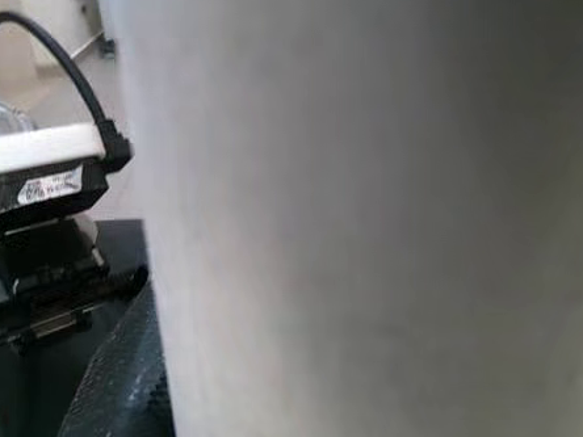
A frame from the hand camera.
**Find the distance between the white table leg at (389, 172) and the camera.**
4.8cm

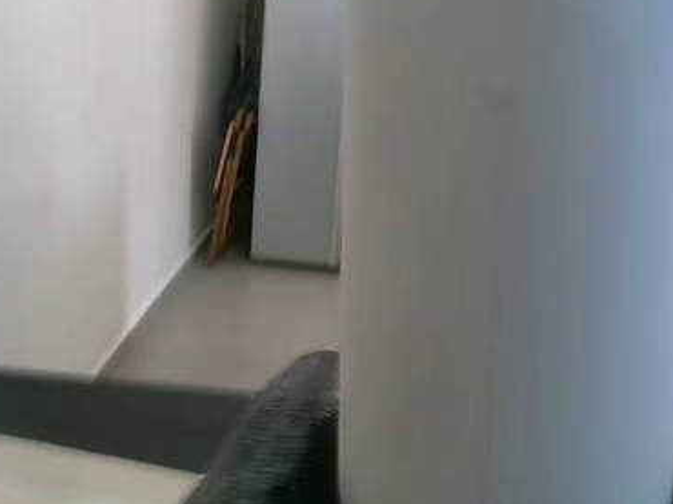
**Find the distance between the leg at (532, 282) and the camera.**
5.4cm

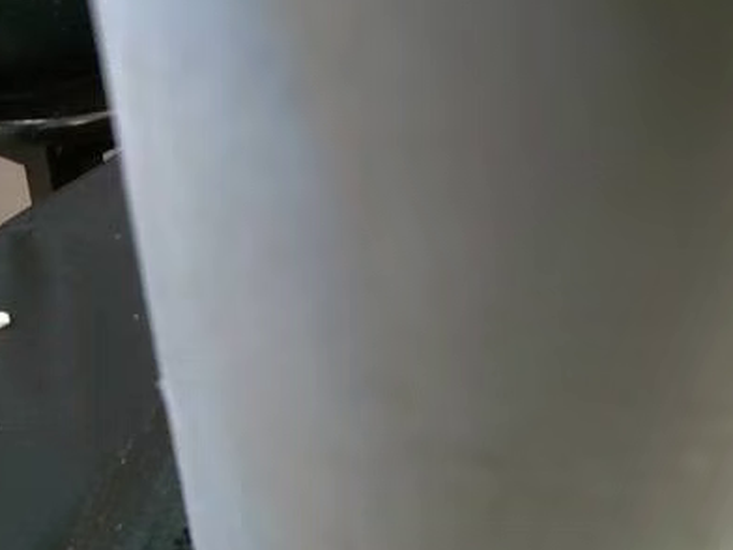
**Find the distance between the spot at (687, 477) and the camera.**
5.6cm

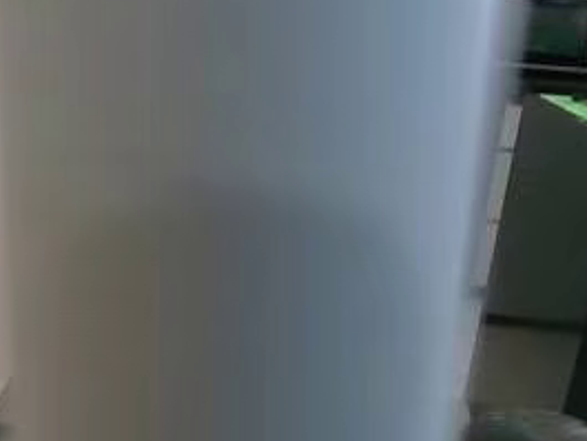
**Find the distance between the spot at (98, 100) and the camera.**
6.3cm

